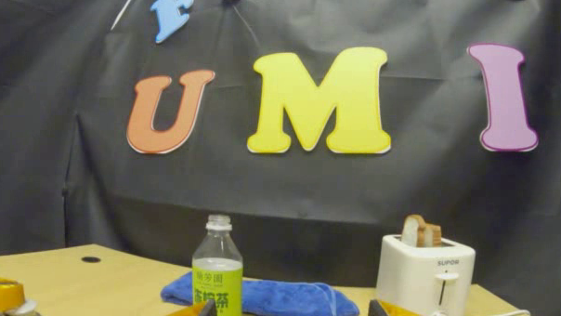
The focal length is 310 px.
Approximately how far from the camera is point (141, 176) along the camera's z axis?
34.38 inches

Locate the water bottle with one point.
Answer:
(217, 288)

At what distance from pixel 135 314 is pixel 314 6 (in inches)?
39.89

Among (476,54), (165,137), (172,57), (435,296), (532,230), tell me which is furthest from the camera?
(172,57)

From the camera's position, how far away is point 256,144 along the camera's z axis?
2.479 ft

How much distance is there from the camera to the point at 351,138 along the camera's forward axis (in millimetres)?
671

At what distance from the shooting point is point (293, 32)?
82.5 centimetres

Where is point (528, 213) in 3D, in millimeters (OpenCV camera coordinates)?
(530, 126, 465)

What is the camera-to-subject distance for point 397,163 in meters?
0.615

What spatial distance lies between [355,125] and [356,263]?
0.363 meters

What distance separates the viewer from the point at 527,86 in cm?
50.8

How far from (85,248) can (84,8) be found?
1270 millimetres

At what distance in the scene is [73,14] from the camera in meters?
1.017

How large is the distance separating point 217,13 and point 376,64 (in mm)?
655

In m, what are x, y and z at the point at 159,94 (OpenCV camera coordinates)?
(-0.421, -0.253, 0.952)

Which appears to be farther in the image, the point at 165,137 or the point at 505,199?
the point at 165,137

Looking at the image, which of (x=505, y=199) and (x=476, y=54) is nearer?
(x=505, y=199)

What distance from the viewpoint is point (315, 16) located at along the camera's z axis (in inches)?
32.23
